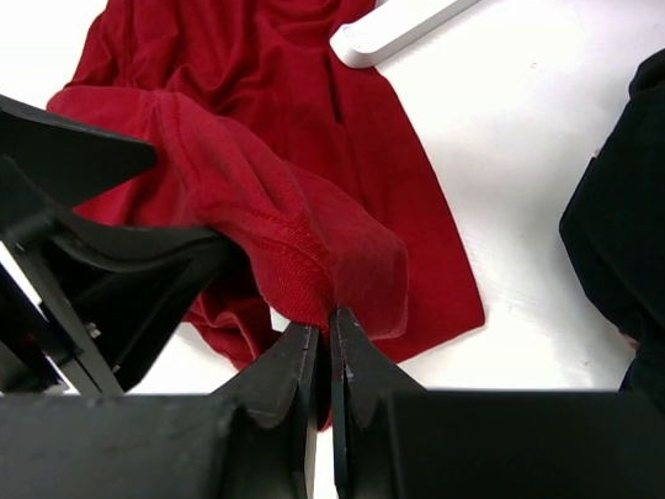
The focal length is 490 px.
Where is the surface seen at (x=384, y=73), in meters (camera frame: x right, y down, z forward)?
(0.040, -0.136, 0.374)

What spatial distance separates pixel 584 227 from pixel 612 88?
0.136m

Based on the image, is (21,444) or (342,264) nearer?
(21,444)

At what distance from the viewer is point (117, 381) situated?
0.157 meters

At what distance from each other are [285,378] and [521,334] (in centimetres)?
27.3

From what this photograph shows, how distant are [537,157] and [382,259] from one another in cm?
19.4

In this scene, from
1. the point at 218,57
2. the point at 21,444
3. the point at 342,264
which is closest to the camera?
the point at 21,444

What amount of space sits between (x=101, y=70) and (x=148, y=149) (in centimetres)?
23.1

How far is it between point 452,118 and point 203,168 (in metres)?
0.223

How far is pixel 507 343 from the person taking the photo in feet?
1.063

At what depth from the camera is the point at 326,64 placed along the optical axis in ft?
1.218

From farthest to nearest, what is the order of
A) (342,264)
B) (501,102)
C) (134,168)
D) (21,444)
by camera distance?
(501,102)
(134,168)
(342,264)
(21,444)

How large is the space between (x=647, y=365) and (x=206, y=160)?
0.227 metres

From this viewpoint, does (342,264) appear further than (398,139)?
No

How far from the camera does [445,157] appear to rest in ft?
1.162

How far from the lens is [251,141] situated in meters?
0.199

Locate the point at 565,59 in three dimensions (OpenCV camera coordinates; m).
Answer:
(0.169, -0.138, 0.352)

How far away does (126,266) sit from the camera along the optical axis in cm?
13.9

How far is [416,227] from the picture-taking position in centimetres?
34.3

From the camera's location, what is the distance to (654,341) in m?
0.232

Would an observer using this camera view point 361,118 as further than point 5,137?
Yes

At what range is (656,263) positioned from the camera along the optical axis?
226 millimetres

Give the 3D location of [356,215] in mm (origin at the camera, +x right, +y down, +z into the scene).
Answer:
(11, -16, 220)
